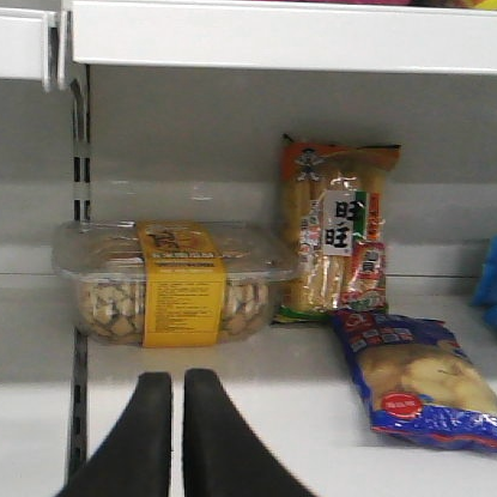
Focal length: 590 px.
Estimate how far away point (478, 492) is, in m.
0.419
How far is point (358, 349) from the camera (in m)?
0.554
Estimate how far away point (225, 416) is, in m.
0.095
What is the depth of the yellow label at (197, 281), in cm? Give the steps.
Actual size ~ 7.2 cm
Edge pixels: (147, 285), (225, 280)
Size in the image = sqrt((225 - 147)**2 + (285 - 280)**2) = 78 px
Depth = focal length * actual size / size in the image = 590 * 7.2 / 78 = 54.5 cm
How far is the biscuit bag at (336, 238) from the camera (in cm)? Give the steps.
Actual size ~ 17.6 cm
Edge pixels: (333, 309), (341, 147)
Size in the image = sqrt((341 - 333)**2 + (309 - 147)**2) = 162 px
Depth = focal length * actual size / size in the image = 590 * 17.6 / 162 = 64.1 cm
